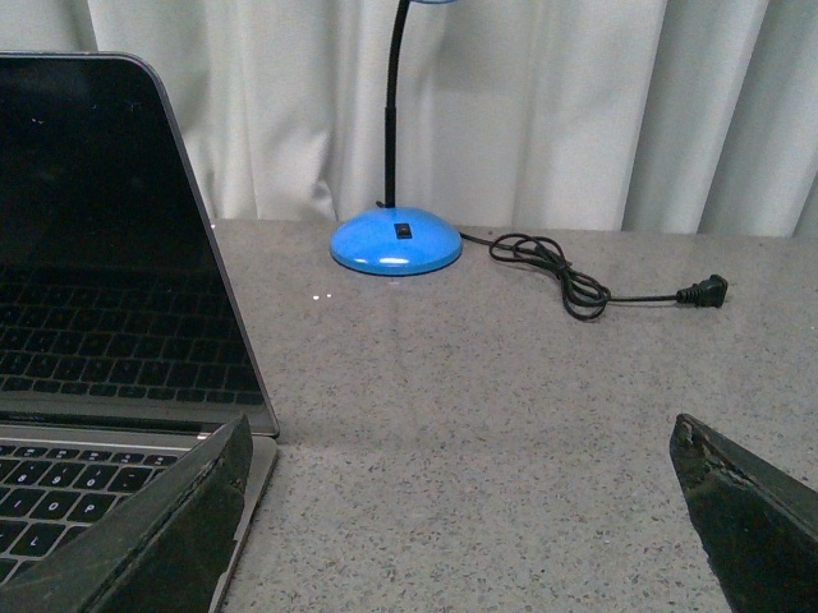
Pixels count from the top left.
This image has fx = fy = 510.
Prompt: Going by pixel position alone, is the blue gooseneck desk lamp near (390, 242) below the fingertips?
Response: No.

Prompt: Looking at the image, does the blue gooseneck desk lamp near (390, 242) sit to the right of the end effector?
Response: No.

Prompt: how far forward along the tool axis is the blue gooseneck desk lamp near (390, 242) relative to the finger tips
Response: ~0.404 m.

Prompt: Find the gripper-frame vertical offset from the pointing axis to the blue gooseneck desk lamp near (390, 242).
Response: 0.126 m down.

